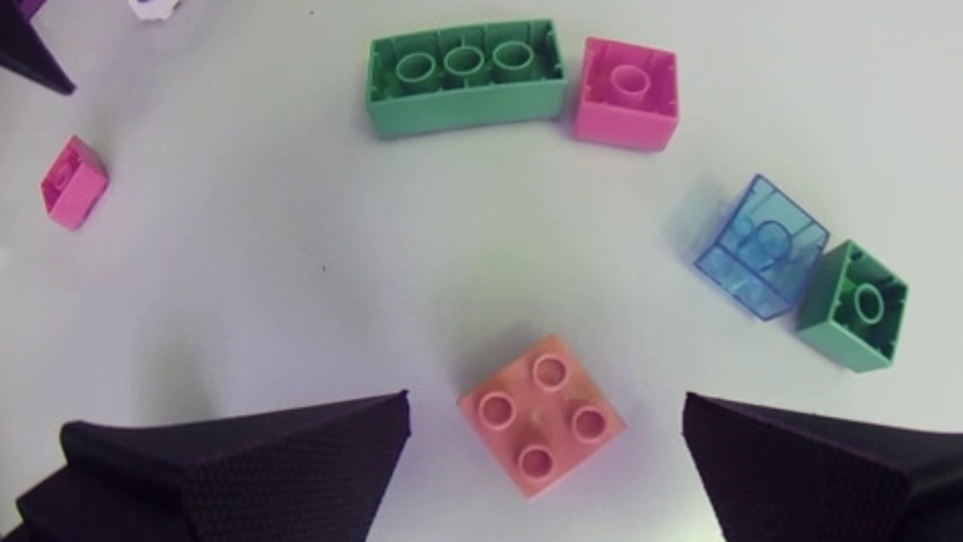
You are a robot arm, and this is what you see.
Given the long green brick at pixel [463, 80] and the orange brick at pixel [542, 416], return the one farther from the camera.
The long green brick.

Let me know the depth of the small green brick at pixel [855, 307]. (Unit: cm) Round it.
12 cm.

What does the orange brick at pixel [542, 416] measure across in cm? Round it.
3 cm.

